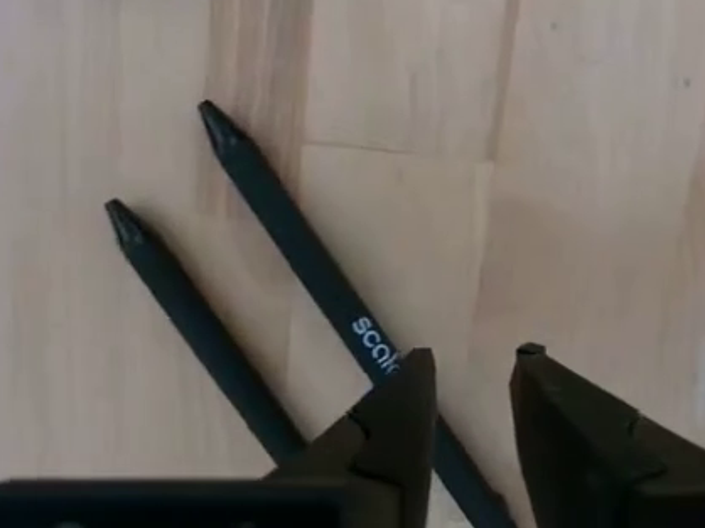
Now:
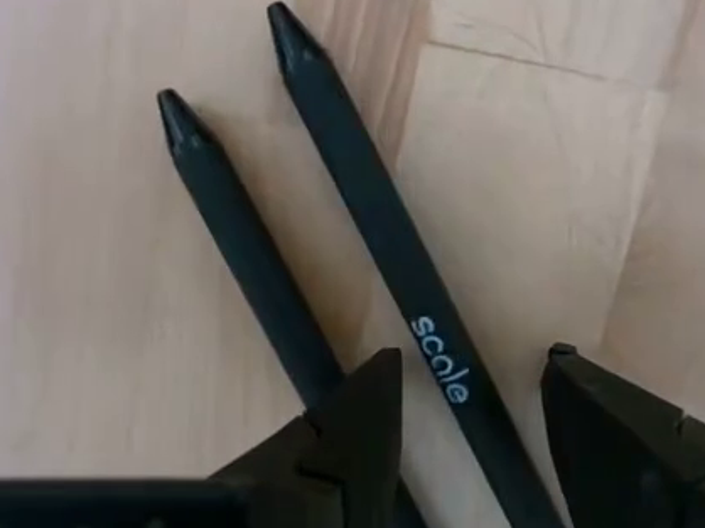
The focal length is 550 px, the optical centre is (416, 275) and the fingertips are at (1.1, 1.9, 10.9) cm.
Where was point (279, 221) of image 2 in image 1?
[211, 290]
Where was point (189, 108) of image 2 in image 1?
[132, 213]
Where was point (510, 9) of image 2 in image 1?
[365, 112]
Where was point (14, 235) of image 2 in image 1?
[6, 318]
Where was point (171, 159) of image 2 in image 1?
[122, 253]
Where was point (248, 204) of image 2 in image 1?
[185, 281]
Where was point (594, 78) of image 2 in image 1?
[434, 158]
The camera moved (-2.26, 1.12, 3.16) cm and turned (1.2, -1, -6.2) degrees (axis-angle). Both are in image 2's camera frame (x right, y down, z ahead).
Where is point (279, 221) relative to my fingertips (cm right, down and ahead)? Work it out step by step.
Match in image 1: (211, 290)
Lens distortion: small
With the camera's turn undone = (211, 290) rotated by (-1.2, 1, 6.2) degrees = (221, 280)
Shift in y = 280 - 221 = 59 px
Pixels from centre = 280 - 275 = 5 px
Depth = (focal length * move down - pixels from centre * move ahead) / shift = (550 * 1.12 - 5 * 3.16) / 59 = (616 - 15.8) / 59 = 600.2 / 59 = 10.2 cm
Right of the camera = (x - centre x) * depth / focal length = (279 - 416) * 10.2 / 550 = -2.5 cm
Down from the camera = (y - centre y) * depth / focal length = (221 - 275) * 10.2 / 550 = -1.0 cm
Offset = (right, down, depth) - fingertips = (-2.5, -1.0, 10.2) - (1.1, 1.9, 10.9) = (-3.6, -2.9, -0.7) cm
Between the fingers? no
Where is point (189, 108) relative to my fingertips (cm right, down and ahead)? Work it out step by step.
Match in image 1: (132, 213)
Lens distortion: small
With the camera's turn undone = (132, 213) rotated by (-1.2, 1, 6.2) degrees = (152, 196)
Shift in y = 196 - 108 = 88 px
Pixels from centre = 196 - 275 = -79 px
Depth = (focal length * move down - pixels from centre * move ahead) / shift = (550 * 1.12 - (-79) * 3.16) / 88 = (616 - (-249.64)) / 88 = 865.64 / 88 = 9.8 cm
Right of the camera = (x - centre x) * depth / focal length = (189 - 416) * 9.8 / 550 = -4.0 cm
Down from the camera = (y - centre y) * depth / focal length = (108 - 275) * 9.8 / 550 = -3.0 cm
Offset = (right, down, depth) - fingertips = (-4.0, -3.0, 9.8) - (1.1, 1.9, 10.9) = (-5.1, -4.9, -1.1) cm
Between the fingers? no
